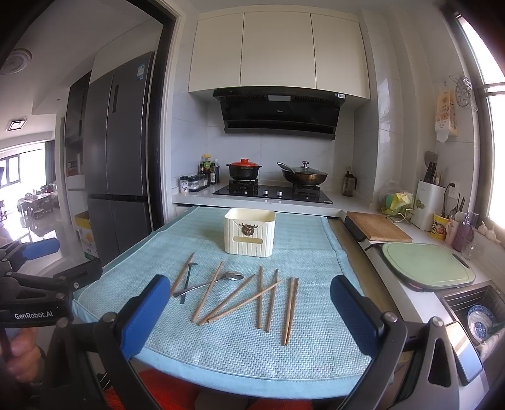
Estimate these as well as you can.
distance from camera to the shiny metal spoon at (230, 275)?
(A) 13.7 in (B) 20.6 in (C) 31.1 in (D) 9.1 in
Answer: (B)
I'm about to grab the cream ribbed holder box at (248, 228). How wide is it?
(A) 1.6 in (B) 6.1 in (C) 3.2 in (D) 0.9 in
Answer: (B)
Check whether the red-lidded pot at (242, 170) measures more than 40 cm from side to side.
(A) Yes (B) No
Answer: (B)
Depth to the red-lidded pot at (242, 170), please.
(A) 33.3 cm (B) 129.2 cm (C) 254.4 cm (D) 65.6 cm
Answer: (B)
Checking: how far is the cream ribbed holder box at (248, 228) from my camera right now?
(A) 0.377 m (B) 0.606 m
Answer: (B)
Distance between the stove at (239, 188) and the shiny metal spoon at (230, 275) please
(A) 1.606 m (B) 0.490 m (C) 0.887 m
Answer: (C)
